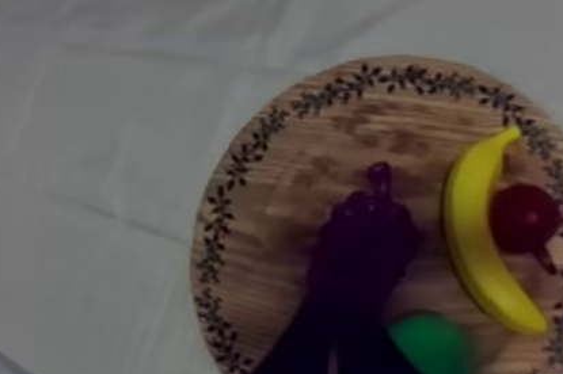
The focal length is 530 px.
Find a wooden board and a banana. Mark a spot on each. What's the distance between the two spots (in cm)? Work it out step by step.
Wooden board: pixel (396, 109), depth ≈ 40.1 cm
Banana: pixel (491, 285), depth ≈ 32.6 cm
Gap across the image ≈ 13.4 cm
Depth gap = 40.1 - 32.6 = 7.5 cm
Distance = √(gap across the image² + depth gap²) = √(13.4² + 7.5²) = 15.4 cm
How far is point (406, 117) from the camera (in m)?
0.398
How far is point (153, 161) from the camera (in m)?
0.435
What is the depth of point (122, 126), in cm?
45.2
